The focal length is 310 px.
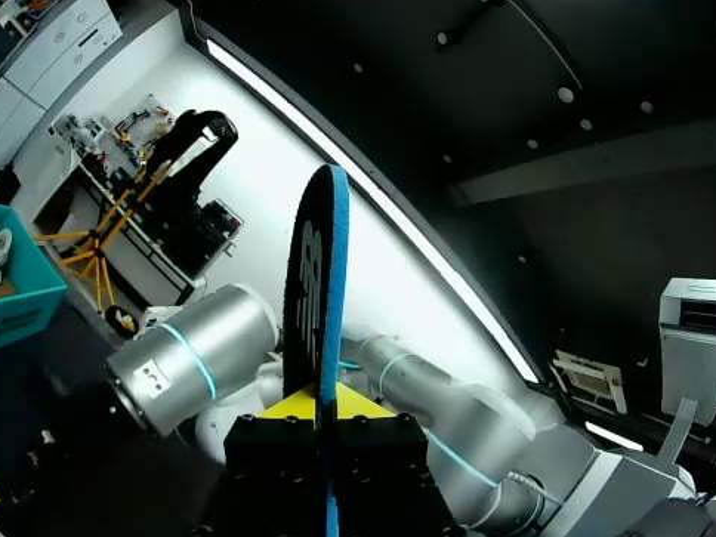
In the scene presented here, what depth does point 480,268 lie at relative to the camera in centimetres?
344.2

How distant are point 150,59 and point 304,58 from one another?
70.84 inches

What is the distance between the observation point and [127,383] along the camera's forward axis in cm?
19.7

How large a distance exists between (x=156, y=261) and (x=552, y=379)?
5.410 meters

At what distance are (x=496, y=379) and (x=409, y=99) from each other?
12.748 feet

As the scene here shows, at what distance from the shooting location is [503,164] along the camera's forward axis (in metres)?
2.201

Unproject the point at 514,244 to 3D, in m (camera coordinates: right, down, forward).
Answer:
(1.838, -0.270, 3.343)

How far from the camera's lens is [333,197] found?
4.23 inches

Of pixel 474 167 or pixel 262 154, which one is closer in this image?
pixel 474 167

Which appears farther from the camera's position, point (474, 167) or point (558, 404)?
point (558, 404)

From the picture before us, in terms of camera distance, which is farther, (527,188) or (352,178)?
(352,178)

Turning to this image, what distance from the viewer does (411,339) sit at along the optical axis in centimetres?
358.5

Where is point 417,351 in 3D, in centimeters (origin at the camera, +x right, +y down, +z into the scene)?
(72.8, 99.0, 361.9)

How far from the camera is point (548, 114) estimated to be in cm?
171.4

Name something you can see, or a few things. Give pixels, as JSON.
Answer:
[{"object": "insole", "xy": [312, 286]}]

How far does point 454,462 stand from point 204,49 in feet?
13.207

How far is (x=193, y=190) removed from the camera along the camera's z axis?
6.586 ft

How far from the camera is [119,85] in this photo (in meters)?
2.181
